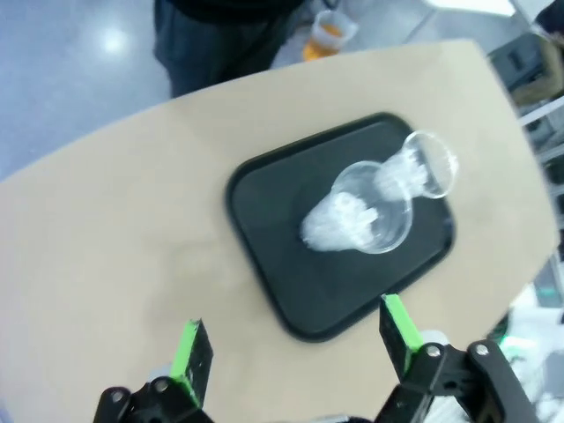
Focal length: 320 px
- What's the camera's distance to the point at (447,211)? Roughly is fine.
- About 54cm
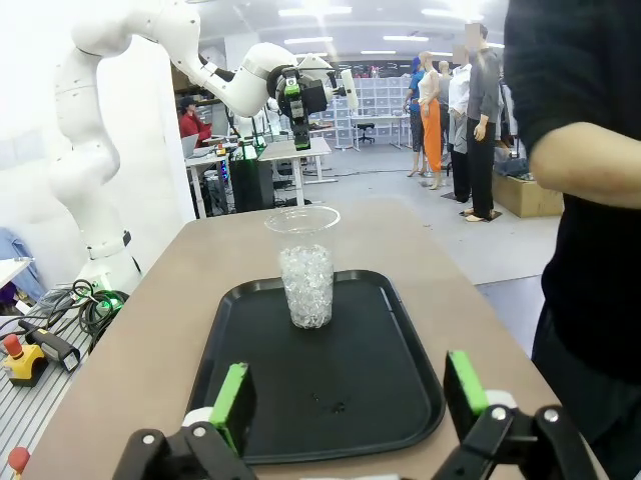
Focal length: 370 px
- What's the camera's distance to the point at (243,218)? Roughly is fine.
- About 93cm
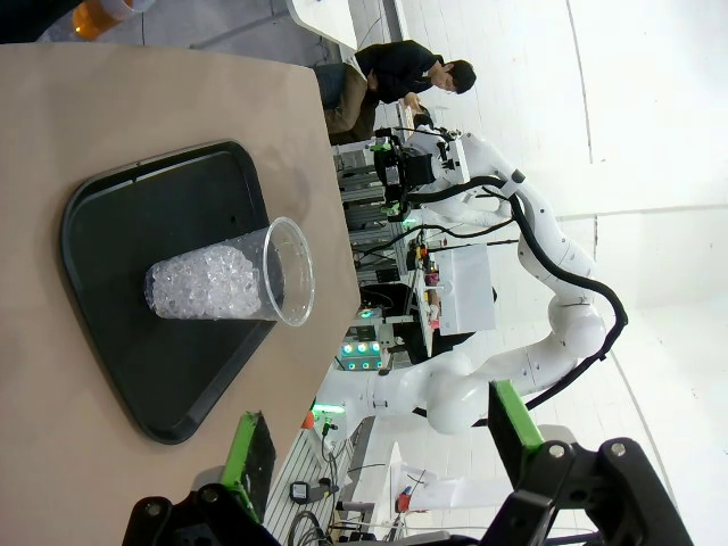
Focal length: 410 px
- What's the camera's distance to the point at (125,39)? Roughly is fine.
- About 116cm
